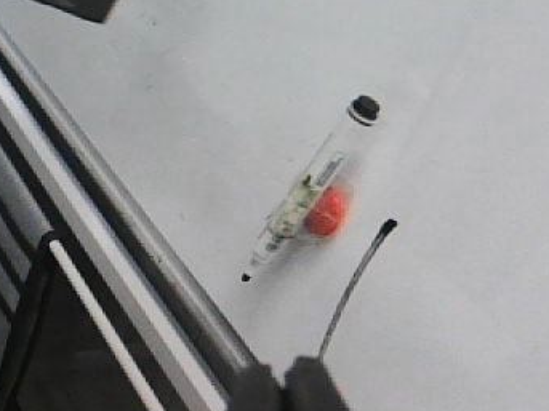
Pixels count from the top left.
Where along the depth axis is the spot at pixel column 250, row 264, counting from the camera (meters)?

0.472

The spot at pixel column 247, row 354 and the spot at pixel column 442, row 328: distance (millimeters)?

154

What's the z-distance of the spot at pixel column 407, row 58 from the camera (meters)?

0.381

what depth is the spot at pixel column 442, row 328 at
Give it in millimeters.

367

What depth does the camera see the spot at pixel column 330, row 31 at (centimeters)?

42.2

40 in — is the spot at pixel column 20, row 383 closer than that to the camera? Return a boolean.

true

